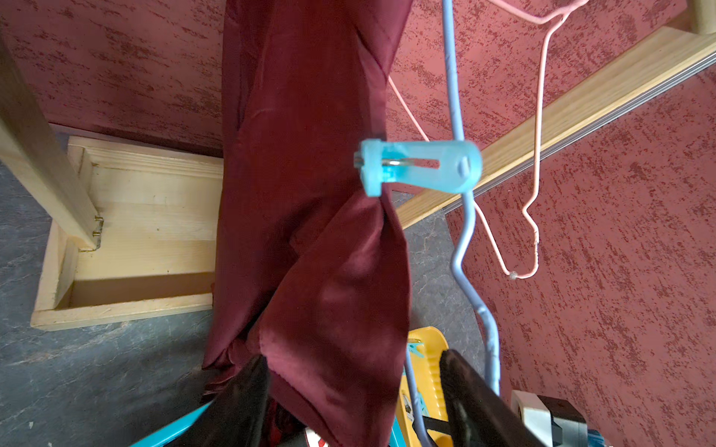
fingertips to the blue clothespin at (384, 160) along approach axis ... 0.038 metres.
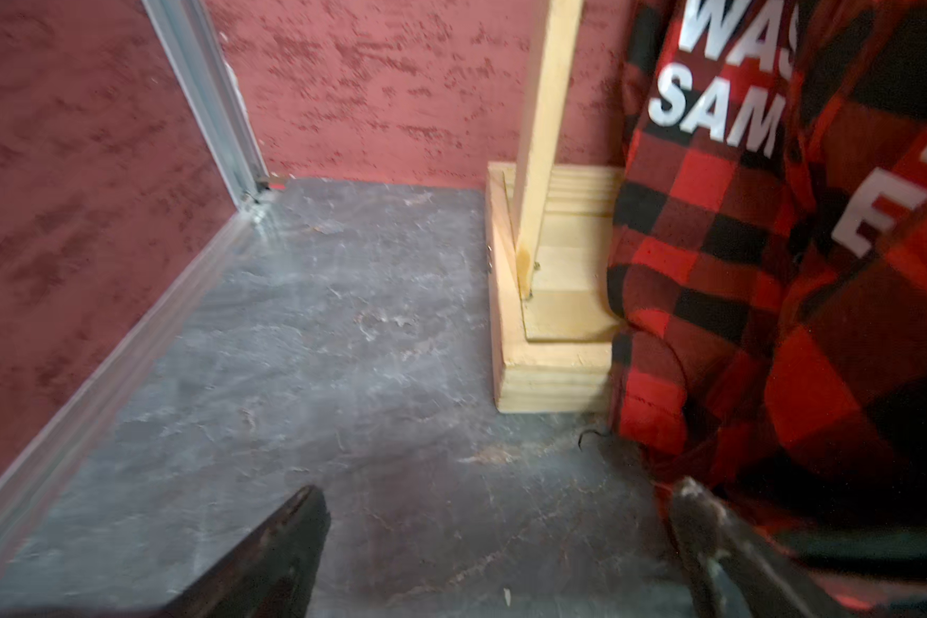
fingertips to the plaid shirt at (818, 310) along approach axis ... 0.069 metres.
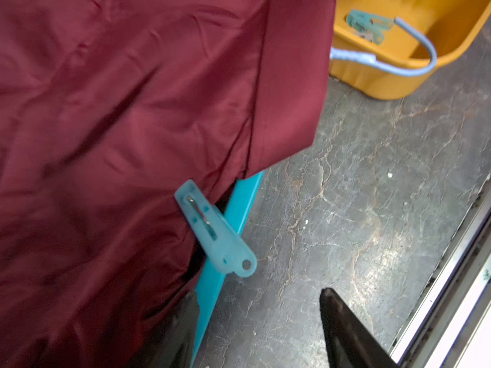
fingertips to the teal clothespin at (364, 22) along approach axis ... 0.257 metres.
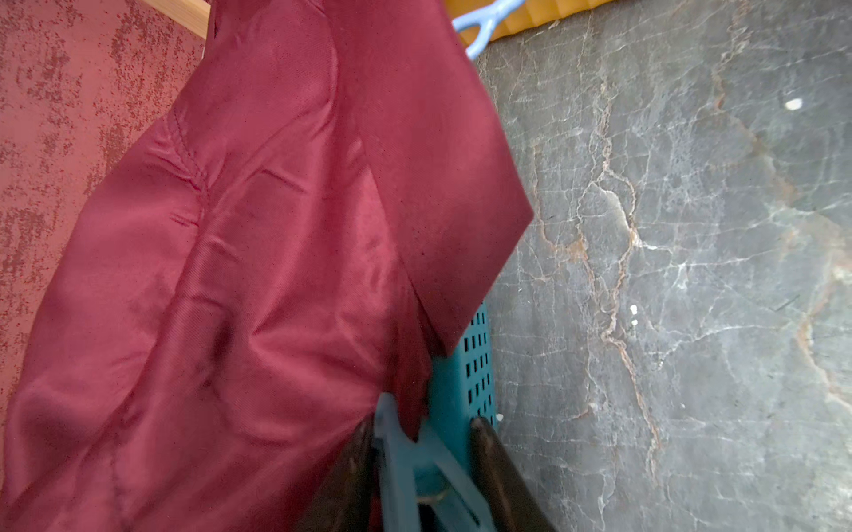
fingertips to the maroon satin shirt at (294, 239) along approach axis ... 0.036 metres.
